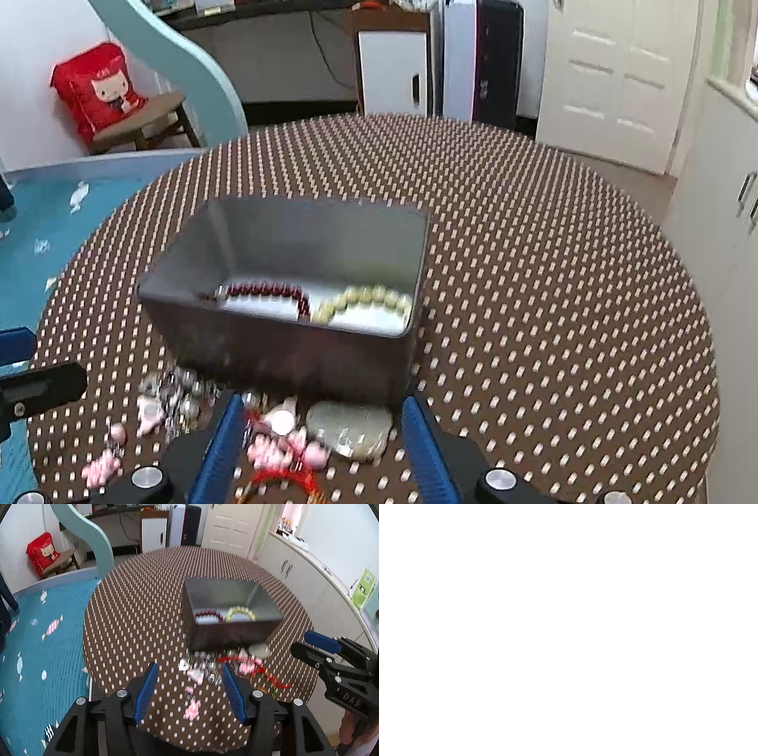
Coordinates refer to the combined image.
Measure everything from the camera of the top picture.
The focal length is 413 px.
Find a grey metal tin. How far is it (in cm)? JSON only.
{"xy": [284, 351], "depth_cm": 19.4}
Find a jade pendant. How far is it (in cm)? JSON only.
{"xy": [350, 427], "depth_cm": 19.9}
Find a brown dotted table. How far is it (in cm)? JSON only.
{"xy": [556, 298], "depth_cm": 25.1}
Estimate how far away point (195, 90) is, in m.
0.78
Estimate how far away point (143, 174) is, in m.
1.01
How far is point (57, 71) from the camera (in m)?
1.30
